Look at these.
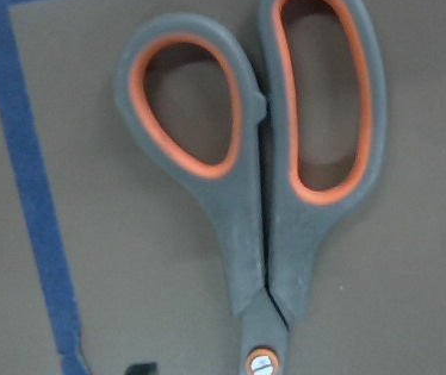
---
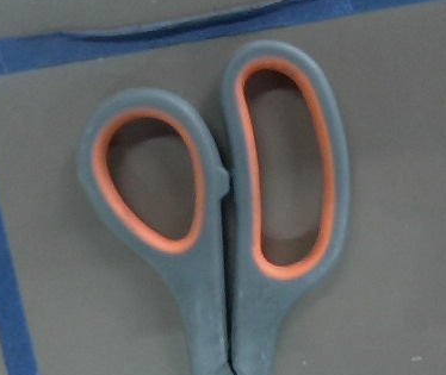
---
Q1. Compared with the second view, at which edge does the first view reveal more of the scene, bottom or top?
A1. bottom

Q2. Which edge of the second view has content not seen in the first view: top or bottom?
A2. top

